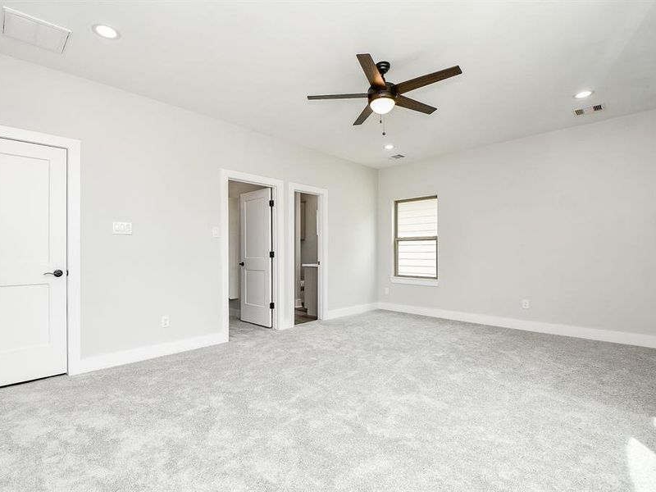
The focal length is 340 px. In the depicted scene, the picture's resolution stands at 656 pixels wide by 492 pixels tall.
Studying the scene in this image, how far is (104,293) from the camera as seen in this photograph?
3.19m

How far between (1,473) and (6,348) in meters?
1.54

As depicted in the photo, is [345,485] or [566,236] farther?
[566,236]

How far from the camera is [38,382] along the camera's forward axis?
2786 millimetres

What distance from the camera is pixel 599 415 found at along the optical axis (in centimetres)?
235

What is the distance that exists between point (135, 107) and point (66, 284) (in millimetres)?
1871

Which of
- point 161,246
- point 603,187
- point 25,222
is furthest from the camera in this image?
point 603,187

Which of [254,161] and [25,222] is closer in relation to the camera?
[25,222]

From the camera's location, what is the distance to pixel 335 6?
225 cm

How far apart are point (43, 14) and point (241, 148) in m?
2.28

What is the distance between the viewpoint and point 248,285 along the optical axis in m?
5.30

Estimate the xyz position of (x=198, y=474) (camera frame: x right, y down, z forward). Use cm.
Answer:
(-65, 114, 166)

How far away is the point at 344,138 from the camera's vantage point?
4.79 meters

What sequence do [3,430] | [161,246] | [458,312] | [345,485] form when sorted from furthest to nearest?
1. [458,312]
2. [161,246]
3. [3,430]
4. [345,485]

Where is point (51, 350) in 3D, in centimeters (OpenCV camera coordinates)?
(-246, 93, 291)

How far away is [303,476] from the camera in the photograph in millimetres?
1663

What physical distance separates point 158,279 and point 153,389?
1.27 meters

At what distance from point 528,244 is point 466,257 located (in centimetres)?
88

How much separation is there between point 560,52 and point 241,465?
3.73m

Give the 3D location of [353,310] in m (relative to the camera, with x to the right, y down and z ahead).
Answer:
(0.44, 1.15, 6.03)

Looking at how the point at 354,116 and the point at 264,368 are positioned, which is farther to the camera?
the point at 354,116

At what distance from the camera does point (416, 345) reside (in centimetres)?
404

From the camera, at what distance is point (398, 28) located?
2471 millimetres
